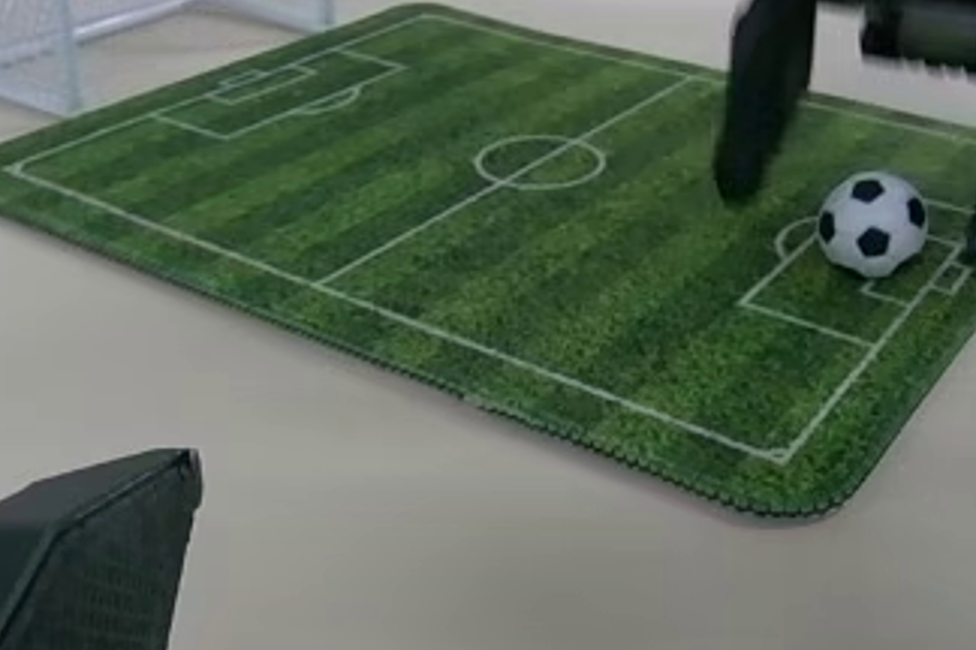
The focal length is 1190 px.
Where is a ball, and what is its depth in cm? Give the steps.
Pixel: (875, 212)
Opposite edges: (826, 200), (920, 247)
Apparent size = sqrt((920 - 826)^2 + (247 - 200)^2) = 105 px
Actual size: about 2.2 cm
Depth = focal length * actual size / apparent size = 1190 * 2.2 / 105 = 24.9 cm
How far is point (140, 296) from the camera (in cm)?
24.2
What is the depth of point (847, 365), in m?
0.222
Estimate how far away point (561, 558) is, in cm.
17.6
